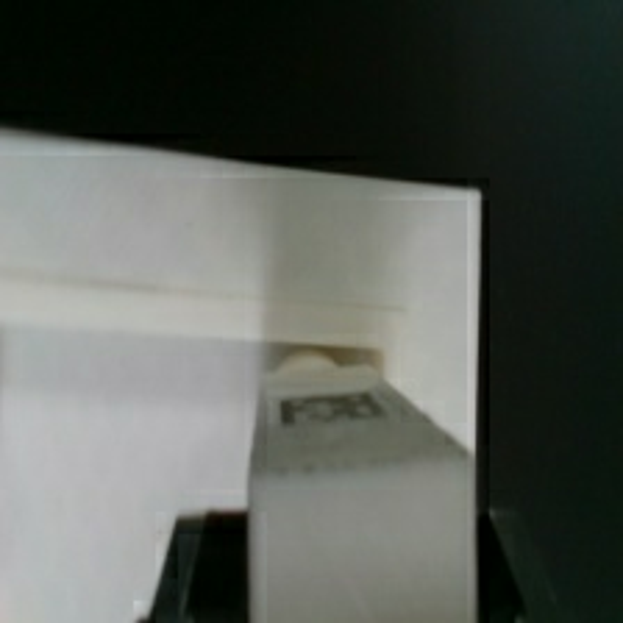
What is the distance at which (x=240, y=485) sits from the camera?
0.466ft

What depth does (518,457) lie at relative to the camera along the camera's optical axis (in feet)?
0.496

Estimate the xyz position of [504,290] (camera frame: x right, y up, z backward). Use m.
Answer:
(0.064, 0.003, -0.150)

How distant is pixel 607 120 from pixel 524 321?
4.8 cm

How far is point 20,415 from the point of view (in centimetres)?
13.8

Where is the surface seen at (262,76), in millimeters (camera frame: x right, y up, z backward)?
(-17, 42, -143)

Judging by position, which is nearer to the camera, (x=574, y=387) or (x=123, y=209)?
(x=123, y=209)

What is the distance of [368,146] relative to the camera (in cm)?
14.6

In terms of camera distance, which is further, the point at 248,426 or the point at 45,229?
the point at 248,426

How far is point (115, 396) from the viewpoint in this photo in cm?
13.9

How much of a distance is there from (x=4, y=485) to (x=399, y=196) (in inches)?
5.18

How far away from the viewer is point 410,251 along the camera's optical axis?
0.124 m

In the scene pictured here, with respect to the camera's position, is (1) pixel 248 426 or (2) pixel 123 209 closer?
(2) pixel 123 209

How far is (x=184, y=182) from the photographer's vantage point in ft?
0.390

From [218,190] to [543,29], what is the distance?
11.3 centimetres

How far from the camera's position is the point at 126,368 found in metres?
0.139

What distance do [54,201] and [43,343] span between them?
31 mm

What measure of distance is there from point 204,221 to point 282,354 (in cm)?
3.5

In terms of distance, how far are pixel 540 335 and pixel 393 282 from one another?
0.061 meters

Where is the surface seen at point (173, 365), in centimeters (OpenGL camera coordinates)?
(-4.5, -1.1, -14.0)

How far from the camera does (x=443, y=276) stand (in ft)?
0.412
